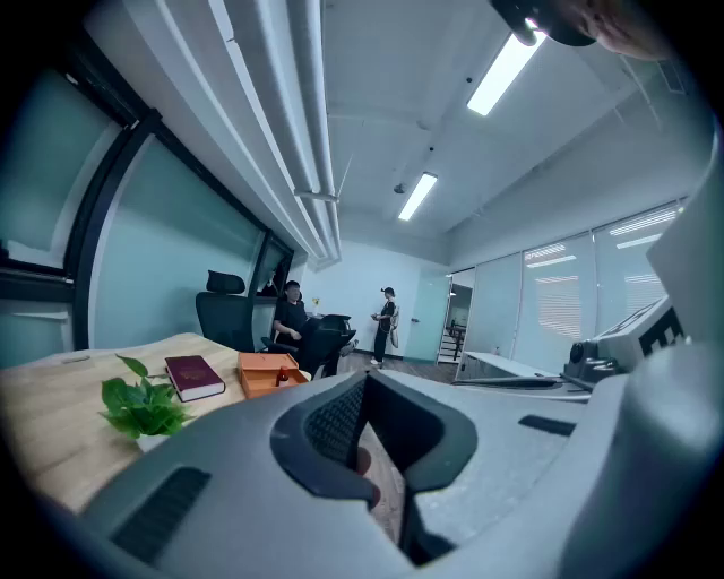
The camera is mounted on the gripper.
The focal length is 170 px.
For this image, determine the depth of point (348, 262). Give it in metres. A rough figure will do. 3.8
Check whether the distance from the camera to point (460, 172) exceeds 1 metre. yep
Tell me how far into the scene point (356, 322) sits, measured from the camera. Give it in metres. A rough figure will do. 3.7
